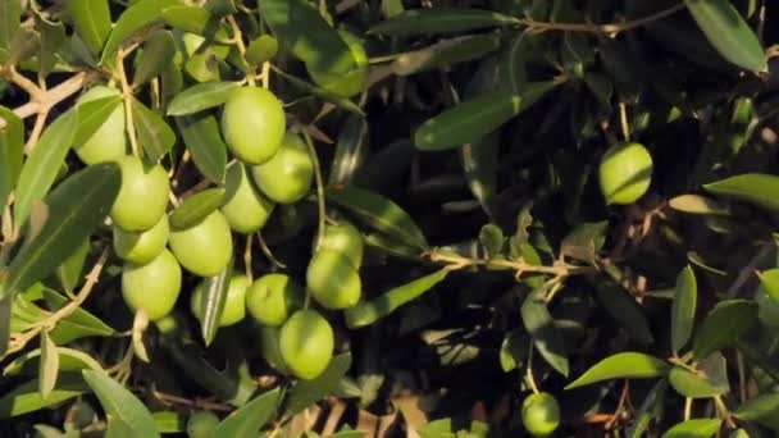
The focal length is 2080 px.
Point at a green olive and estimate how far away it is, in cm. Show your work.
Location: (253, 124)
Endpoints: (250, 87), (256, 163)
Span in pixels = √((256 − 250)² + (163 − 87)²) = 76 px
Actual span ≈ 2.3 cm
Distance = focal length × actual span ÷ span in pixels = 2080 × 2.3 ÷ 76 = 62.9 cm
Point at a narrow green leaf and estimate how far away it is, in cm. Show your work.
Location: (440, 22)
Endpoints: (368, 31), (515, 18)
Span in pixels = √((515 − 368)² + (31 − 18)²) = 148 px
Actual span ≈ 4.8 cm
Distance = focal length × actual span ÷ span in pixels = 2080 × 4.8 ÷ 148 = 67.5 cm
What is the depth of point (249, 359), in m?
0.79
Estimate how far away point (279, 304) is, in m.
0.69
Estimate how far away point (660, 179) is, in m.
0.74
